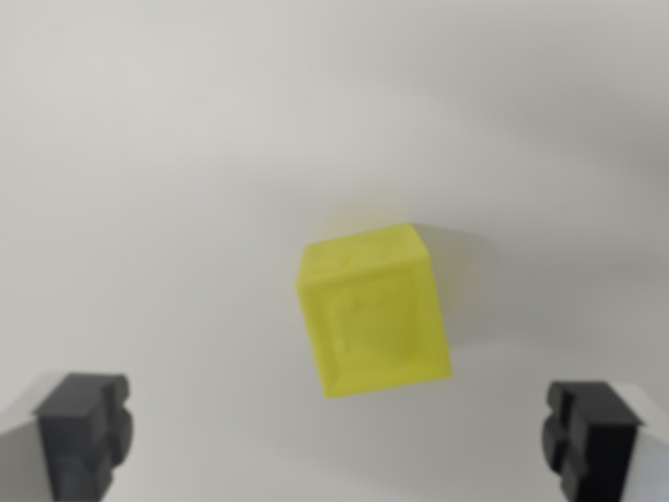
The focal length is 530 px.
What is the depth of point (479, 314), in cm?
26.4
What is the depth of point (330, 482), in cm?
29.1
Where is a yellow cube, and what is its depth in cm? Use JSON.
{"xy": [366, 284], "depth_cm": 21.1}
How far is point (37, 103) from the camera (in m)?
0.24
